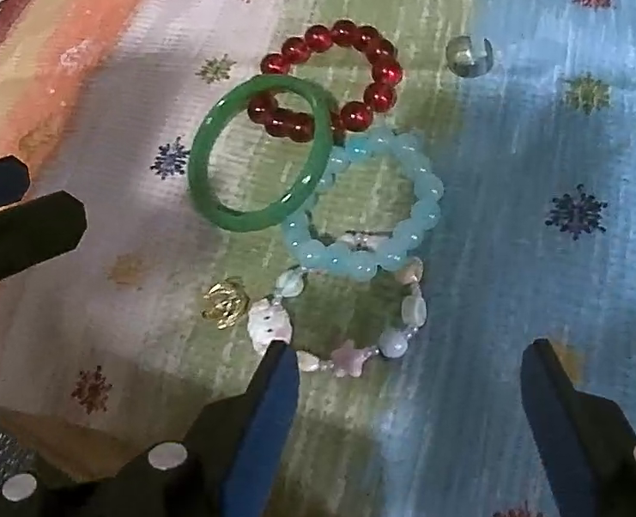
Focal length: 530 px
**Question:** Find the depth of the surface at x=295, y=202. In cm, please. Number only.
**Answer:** 22.4

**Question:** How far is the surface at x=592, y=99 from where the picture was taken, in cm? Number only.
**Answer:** 19.4

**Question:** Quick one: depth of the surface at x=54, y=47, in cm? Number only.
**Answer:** 34.1

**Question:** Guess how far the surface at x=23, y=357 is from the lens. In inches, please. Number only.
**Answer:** 9.6

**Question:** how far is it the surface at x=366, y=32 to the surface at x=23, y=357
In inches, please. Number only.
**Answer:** 9.5

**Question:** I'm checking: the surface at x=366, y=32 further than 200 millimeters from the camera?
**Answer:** yes

